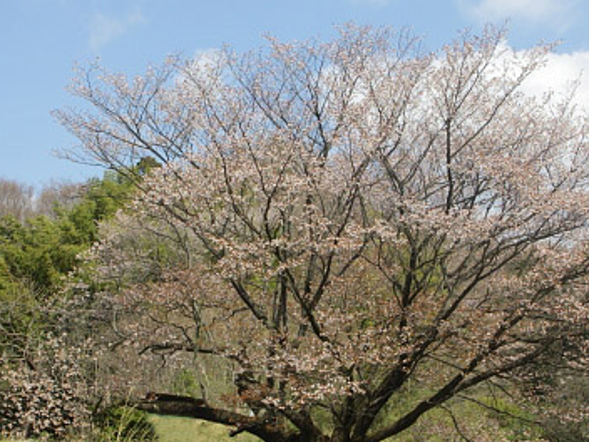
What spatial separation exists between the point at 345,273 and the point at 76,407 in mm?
4122

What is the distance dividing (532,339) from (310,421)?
119 inches

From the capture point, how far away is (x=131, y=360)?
11.3m

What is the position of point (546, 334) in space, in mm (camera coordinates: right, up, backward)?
(3092, -1385, -9318)

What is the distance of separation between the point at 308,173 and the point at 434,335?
2.59 meters

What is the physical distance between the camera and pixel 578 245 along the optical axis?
9.38 metres

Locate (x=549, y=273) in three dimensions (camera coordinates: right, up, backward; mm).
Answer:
(3044, -628, -9059)

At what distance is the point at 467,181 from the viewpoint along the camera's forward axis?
9.70 metres

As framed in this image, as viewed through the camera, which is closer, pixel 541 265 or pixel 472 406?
pixel 541 265

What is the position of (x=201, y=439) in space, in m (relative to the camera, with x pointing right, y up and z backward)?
(-1.74, -4.11, -14.25)

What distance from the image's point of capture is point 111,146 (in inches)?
425

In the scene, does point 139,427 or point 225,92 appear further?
point 139,427

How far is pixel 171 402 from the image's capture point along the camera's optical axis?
35.0ft

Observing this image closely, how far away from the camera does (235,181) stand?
385 inches

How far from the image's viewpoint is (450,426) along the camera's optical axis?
40.1 ft

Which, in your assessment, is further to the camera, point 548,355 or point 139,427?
point 139,427

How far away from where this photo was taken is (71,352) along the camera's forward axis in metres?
11.4

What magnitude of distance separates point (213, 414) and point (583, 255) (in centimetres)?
523

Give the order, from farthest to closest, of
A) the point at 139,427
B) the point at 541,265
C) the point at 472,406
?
the point at 472,406
the point at 139,427
the point at 541,265

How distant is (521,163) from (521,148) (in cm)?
51

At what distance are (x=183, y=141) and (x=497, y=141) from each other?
13.8 ft

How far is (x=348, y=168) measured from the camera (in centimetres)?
995

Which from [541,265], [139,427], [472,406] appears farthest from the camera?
[472,406]
